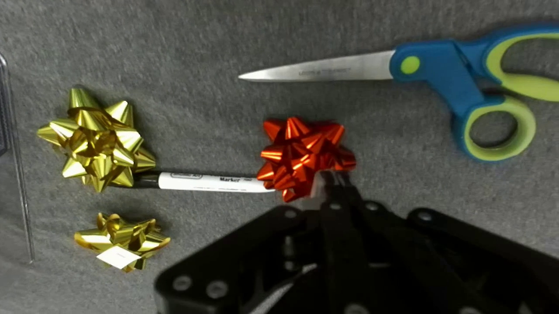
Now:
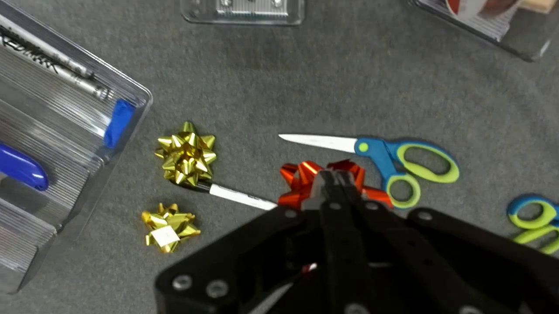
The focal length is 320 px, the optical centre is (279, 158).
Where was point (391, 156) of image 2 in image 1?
[473, 70]
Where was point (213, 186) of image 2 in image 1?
[162, 177]
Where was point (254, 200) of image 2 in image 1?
[233, 183]
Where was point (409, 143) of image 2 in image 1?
[514, 34]
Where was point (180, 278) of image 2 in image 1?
on the gripper
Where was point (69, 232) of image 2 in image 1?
[18, 257]
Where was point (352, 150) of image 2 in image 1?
[386, 75]
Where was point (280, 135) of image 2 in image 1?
[243, 76]
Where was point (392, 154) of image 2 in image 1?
[474, 66]
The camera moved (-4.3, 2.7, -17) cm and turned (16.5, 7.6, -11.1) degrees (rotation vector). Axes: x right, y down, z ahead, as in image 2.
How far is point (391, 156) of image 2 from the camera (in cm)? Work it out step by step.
Same point in image 1: (473, 70)
Lens distortion: small
Without the rotation = (473, 70) rotated by (-16.5, -7.6, 11.1) degrees = (419, 198)
Shift in y = 198 − 156 = 42 px
Pixels from centre = 198 − 158 = 40 px
Depth = (focal length × move down − pixels from centre × move ahead) / shift = (320 × 2.7 − 40 × (-17)) / 42 = (864 − (-680)) / 42 = 1544 / 42 = 36.8 cm
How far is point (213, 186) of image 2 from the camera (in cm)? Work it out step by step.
Same point in image 1: (162, 177)
Lens distortion: small
Without the rotation = (162, 177) rotated by (-16.5, -7.6, 11.1) degrees = (92, 247)
Shift in x = 92 − 213 = -121 px
Pixels from centre = 92 − 279 = -187 px
Depth = (focal length × move right − pixels from centre × move ahead) / shift = (320 × (-4.3) − (-187) × (-17)) / (-121) = (-1376 − 3179) / (-121) = -4555 / (-121) = 37.6 cm
